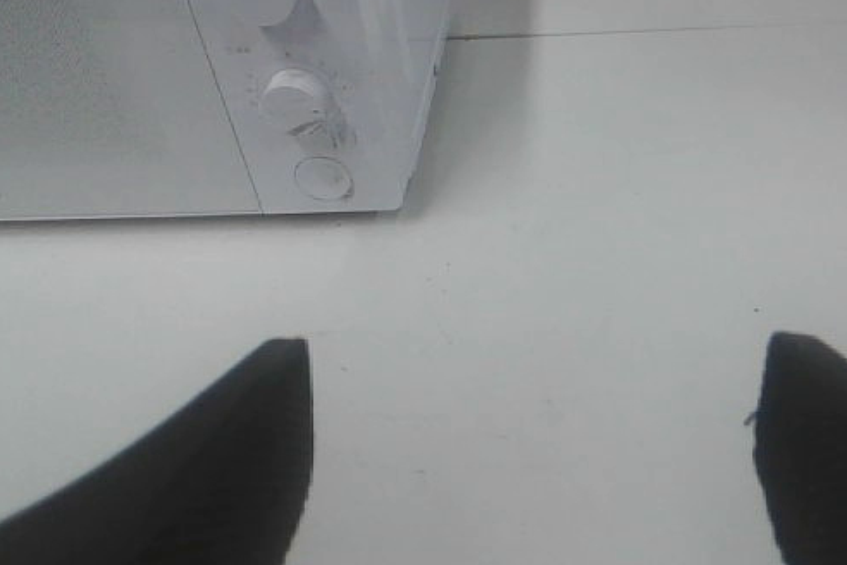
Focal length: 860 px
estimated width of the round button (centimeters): 4
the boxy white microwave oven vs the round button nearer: boxy white microwave oven
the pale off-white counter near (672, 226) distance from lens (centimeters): 55
